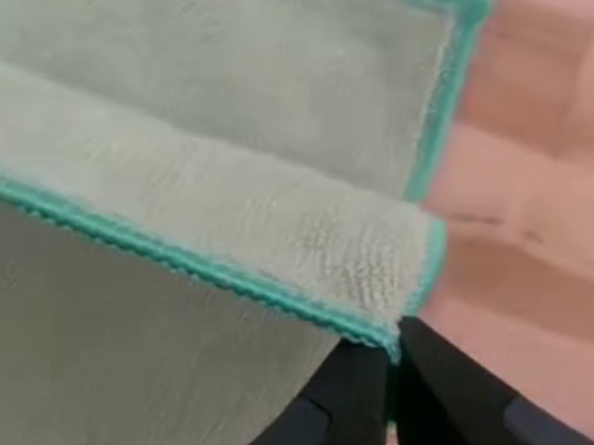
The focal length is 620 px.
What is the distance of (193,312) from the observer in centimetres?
16.0

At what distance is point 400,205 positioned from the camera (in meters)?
0.157

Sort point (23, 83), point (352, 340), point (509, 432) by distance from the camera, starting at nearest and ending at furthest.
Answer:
point (509, 432) → point (352, 340) → point (23, 83)

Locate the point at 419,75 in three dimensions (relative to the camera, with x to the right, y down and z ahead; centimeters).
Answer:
(3.2, -3.8, 16.0)

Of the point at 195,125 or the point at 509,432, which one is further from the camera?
the point at 195,125

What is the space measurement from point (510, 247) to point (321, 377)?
99 mm

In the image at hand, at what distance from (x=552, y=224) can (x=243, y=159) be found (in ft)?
0.274

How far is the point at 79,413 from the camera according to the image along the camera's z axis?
0.535 ft

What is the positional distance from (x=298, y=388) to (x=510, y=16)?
11.1 centimetres

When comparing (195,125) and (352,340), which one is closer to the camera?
(352,340)

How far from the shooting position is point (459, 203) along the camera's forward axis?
162mm

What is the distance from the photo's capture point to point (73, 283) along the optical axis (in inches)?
6.33

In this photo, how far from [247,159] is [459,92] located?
5.8cm

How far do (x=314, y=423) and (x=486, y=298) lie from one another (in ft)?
0.352

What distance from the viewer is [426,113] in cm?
16.0

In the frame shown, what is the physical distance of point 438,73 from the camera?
6.28 inches

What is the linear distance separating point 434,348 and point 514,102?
3.71 inches

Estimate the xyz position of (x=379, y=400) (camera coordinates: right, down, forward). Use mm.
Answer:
(10, 21, 73)

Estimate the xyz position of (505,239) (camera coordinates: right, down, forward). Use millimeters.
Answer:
(56, 5, 162)

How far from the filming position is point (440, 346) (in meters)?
0.090

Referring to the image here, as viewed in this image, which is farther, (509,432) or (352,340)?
(352,340)

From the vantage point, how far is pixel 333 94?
160mm

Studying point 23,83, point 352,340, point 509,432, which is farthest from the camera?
point 23,83
